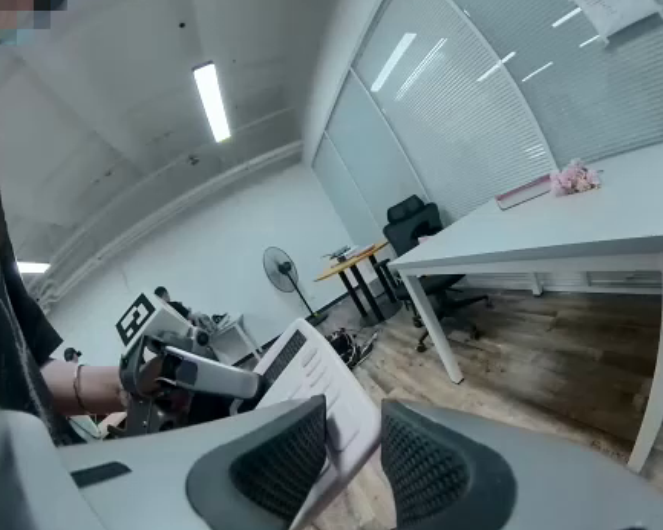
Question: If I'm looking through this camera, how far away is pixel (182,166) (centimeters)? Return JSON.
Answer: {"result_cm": 362}

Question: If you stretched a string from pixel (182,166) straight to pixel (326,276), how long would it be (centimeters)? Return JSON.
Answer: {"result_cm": 343}

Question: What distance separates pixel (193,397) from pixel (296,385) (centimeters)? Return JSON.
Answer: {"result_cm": 12}

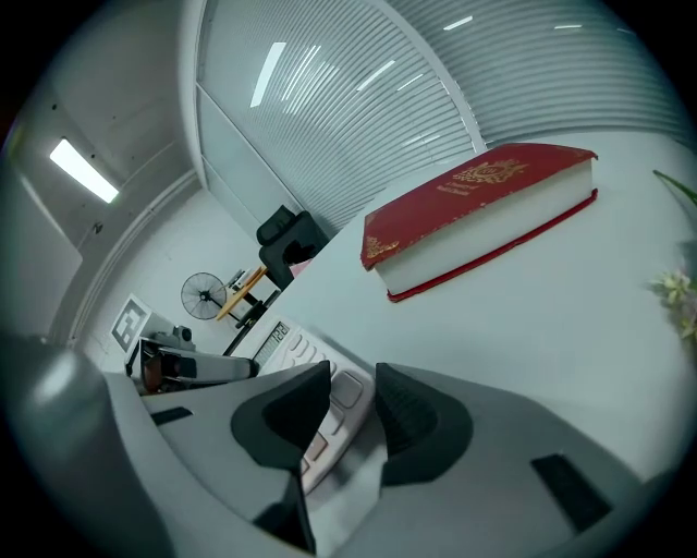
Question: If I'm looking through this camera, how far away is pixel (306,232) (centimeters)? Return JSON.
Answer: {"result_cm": 111}

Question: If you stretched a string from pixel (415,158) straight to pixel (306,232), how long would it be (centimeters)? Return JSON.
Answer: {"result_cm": 83}

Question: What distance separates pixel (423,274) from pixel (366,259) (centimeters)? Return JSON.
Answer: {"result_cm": 5}

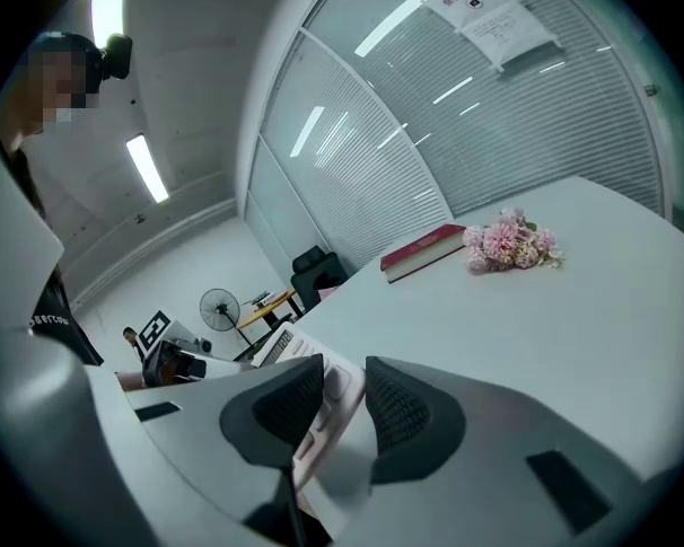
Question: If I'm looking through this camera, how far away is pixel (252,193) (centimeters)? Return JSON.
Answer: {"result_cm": 238}

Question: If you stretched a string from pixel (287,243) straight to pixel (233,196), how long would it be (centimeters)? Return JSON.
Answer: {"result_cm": 199}

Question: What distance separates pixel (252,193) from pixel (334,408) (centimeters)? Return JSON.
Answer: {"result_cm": 301}

